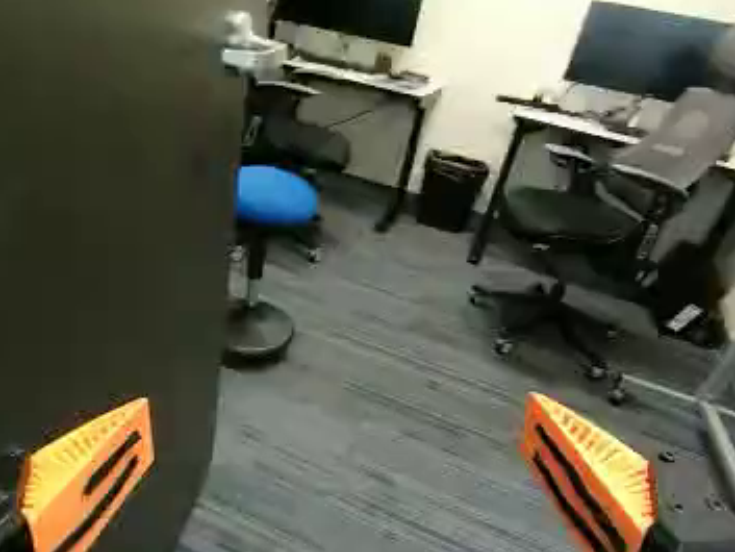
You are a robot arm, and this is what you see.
[request] camera distance: the surface at x=486, y=80 less than the surface at x=511, y=407?
[reply] No.
[request] If I'm looking through this camera, how far away is the surface at x=132, y=1? No need to be exact. Don't use digits.
[reply] Forty-four centimetres.
[request] Estimate how far from the lens the surface at x=198, y=109 is. No need to be exact. Don't use digits.
[reply] Sixty-five centimetres.
[request] Would you say the surface at x=613, y=407 or the surface at x=409, y=82 is farther from the camera?
[reply] The surface at x=409, y=82.
[request] How far is the surface at x=511, y=407 away from the surface at x=715, y=13? No need to be exact. Don't use digits.
[reply] Two hundred twenty-seven centimetres.
[request] Tell me the distance from the viewpoint to the surface at x=715, y=13. No need to be exact. Don't use digits.
[reply] Two hundred fifty-six centimetres.
